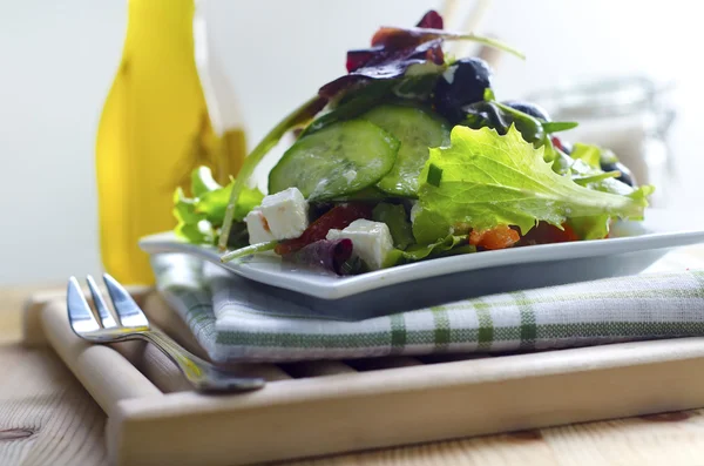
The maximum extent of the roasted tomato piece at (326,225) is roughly 4 cm.
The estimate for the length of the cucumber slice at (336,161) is 5 cm.
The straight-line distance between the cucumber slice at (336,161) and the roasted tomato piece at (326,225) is 3 cm.
